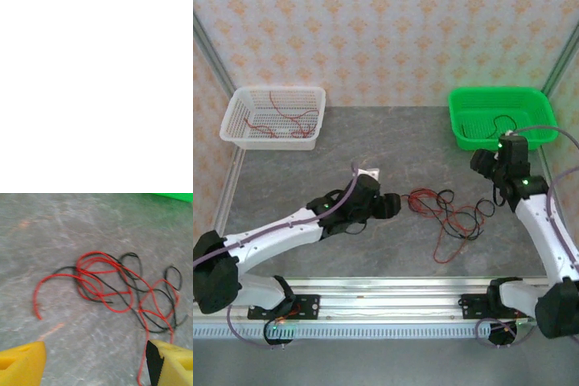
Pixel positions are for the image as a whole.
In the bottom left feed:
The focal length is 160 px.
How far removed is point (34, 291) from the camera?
230mm

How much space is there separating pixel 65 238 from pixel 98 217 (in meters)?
0.094

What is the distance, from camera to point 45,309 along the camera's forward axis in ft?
0.758

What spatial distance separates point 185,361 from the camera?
0.231 feet

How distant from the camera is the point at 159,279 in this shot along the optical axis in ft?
1.211

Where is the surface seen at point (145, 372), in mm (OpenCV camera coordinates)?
(90, 151, 289)

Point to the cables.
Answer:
(115,287)

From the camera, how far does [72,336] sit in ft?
0.790

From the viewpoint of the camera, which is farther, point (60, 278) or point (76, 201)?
point (76, 201)

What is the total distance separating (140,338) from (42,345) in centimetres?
24.7

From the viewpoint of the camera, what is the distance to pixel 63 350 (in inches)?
9.03

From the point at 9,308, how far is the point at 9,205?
0.162m

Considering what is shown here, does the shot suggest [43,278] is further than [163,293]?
No

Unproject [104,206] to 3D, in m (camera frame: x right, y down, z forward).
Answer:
(0.018, -0.181, 0.342)

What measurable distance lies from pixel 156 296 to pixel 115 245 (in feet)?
0.473

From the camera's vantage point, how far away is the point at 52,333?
22.8 centimetres

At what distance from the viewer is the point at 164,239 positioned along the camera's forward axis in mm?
417

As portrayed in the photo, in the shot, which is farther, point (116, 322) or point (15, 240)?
point (116, 322)
